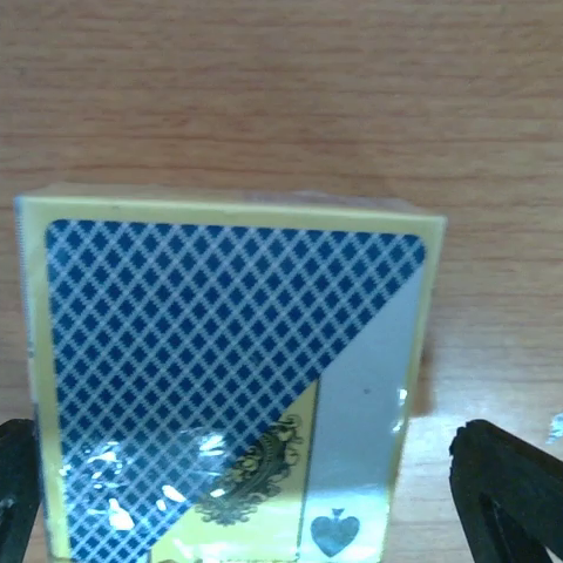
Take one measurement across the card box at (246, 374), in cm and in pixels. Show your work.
Actual size ≈ 6.4 cm
Edge pixels: (29, 374), (416, 374)
Size in pixels = 416 − 29 = 387 px
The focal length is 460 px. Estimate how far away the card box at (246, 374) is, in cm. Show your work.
Distance from the camera = focal length × actual size ÷ size in pixels = 460 × 6.4 ÷ 387 = 7.6 cm
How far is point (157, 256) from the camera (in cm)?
7.0
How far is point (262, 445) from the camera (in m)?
0.080
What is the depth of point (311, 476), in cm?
8.2
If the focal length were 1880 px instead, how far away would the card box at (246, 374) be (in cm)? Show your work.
Distance from the camera = focal length × actual size ÷ size in pixels = 1880 × 6.4 ÷ 387 = 31.1 cm
